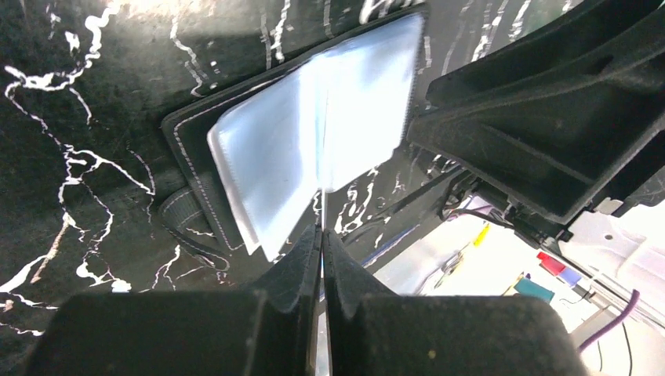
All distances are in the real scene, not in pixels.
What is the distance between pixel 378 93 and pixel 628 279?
0.381 metres

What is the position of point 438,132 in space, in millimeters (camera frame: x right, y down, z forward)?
(53, -28, 159)

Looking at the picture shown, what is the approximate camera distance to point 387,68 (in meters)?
0.189

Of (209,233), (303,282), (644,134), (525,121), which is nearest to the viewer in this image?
(303,282)

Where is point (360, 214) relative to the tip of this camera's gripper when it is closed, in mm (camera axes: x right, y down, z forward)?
(34, 4, 168)

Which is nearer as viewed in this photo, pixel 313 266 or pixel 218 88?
pixel 313 266

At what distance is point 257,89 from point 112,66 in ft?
0.183

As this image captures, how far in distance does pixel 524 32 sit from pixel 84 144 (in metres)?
0.355

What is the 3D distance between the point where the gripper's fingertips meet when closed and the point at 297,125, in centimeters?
6.0

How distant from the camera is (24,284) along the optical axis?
0.137 metres

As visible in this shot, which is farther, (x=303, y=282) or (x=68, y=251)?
(x=68, y=251)

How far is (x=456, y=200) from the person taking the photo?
482 millimetres

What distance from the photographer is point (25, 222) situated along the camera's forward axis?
0.401ft

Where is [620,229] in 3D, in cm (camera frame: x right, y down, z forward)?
(33.1, 4.3, 37.7)

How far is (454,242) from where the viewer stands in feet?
2.440

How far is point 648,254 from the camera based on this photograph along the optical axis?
14.13 inches

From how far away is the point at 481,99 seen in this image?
143 millimetres

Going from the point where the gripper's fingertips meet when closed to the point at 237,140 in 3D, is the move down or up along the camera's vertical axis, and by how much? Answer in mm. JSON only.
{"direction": "up", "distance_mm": 39}

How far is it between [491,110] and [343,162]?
97mm

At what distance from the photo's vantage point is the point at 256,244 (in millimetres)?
195

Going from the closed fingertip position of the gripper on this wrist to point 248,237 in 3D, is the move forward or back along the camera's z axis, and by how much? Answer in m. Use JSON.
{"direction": "forward", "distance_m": 0.037}

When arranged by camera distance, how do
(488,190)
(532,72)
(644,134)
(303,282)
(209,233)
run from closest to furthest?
(303,282), (644,134), (532,72), (209,233), (488,190)

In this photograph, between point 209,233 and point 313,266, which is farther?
point 209,233

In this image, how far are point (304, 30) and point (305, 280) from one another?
11.6 cm

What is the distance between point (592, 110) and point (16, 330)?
0.828 feet

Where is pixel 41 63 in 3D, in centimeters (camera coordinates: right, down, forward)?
(-8.3, -3.7, 9.8)

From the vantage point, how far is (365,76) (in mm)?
181
